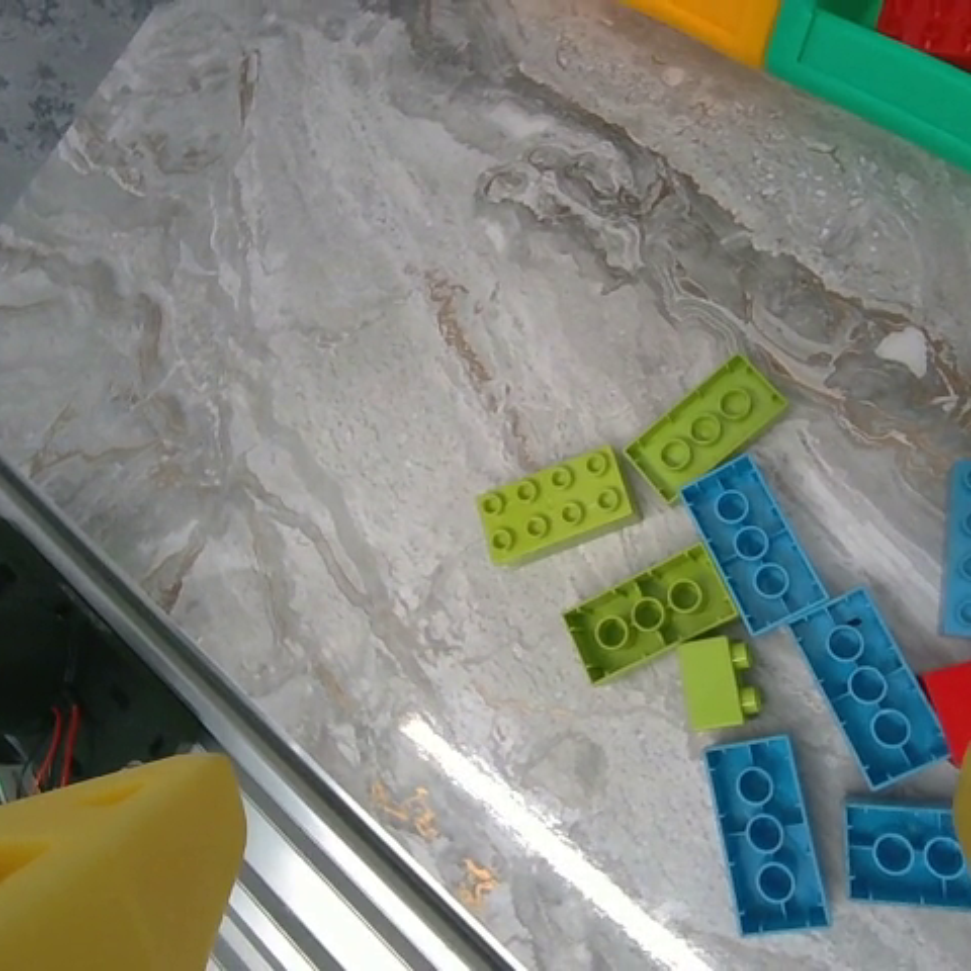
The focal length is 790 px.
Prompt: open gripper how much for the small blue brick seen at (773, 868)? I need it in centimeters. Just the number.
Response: 3.0

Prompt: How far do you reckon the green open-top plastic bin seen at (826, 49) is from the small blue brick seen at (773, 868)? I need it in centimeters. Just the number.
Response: 31.4

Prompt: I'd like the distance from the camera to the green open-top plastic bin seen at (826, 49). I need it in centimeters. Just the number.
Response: 31.5

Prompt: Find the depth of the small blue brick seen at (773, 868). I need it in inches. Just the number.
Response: 10.8

